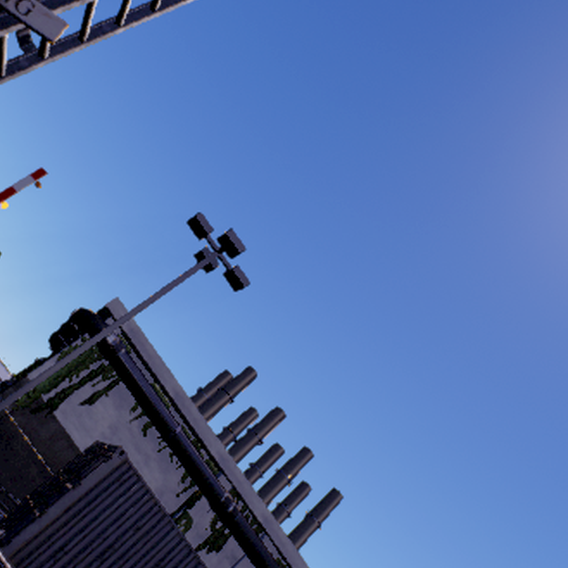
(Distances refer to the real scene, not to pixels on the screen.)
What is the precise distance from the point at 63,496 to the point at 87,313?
60.0 ft

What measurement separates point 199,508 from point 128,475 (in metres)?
19.4

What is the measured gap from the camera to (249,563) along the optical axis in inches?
1121

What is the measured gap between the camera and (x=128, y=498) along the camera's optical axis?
9.94 m

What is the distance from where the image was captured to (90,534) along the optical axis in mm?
9514

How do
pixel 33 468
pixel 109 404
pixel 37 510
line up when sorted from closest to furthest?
pixel 37 510 < pixel 33 468 < pixel 109 404

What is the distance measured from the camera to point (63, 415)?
25.7 m

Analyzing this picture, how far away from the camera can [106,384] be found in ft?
88.8

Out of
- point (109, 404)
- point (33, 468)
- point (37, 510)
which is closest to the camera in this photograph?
point (37, 510)

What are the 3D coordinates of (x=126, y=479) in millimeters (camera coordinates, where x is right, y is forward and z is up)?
(-3000, 9987, -3639)

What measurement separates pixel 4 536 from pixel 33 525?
34.2 inches

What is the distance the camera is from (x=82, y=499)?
955cm

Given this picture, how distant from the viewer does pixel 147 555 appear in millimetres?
9901

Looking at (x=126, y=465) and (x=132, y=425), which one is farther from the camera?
(x=132, y=425)

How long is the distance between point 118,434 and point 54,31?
25.4 m

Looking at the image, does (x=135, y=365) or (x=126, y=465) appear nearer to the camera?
(x=126, y=465)

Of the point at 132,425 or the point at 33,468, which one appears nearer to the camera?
the point at 33,468

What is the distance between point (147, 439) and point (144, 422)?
883 millimetres

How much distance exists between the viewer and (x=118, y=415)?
2706cm

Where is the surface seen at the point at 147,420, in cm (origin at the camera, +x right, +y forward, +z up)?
(-724, 2777, -704)

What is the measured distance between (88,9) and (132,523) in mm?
8618

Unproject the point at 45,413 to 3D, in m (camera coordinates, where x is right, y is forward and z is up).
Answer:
(-11.67, 25.34, -6.28)

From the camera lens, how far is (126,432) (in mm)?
27116
